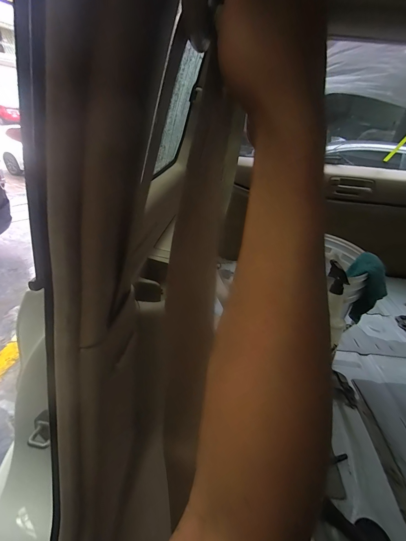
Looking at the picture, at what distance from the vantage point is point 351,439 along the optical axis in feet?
2.358

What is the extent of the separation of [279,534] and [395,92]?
1.627m

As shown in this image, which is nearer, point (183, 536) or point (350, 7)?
point (183, 536)

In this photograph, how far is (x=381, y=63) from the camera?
107.9 centimetres

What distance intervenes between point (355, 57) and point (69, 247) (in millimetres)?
1383

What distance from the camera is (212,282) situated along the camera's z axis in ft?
0.818

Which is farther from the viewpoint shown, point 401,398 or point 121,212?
point 401,398

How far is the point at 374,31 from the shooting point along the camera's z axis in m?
0.949

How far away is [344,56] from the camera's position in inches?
41.80

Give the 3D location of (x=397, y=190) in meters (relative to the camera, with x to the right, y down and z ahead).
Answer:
(0.943, -0.385, 1.292)

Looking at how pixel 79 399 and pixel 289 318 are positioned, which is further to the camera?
pixel 79 399

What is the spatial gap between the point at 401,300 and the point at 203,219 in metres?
1.357

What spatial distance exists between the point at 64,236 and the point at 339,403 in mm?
874

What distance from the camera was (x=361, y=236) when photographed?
1418 mm

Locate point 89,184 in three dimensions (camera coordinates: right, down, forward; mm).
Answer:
(-86, -65, 202)

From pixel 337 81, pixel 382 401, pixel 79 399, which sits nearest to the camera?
pixel 79 399

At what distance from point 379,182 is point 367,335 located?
0.758 meters

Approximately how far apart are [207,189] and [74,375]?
0.812 ft

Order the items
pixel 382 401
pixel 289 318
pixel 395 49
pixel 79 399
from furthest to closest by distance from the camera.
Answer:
pixel 395 49, pixel 382 401, pixel 79 399, pixel 289 318

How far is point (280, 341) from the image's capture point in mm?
146

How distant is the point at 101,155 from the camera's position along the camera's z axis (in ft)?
0.634

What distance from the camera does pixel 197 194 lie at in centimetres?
22.5

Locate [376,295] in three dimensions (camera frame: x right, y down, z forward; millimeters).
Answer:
(476, 67, 732)
